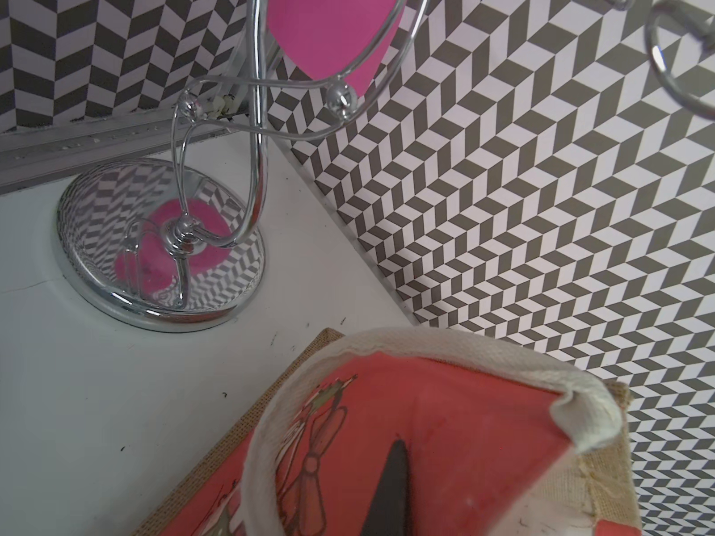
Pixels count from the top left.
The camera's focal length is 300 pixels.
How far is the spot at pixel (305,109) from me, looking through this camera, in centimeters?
About 39.1 cm
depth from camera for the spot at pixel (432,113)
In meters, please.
About 0.326 m
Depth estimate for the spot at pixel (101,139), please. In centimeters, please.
About 33.7 cm
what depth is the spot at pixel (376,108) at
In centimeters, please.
About 35.0 cm
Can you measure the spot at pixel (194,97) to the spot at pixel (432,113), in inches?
About 10.5 in
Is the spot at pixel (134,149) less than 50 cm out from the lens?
Yes
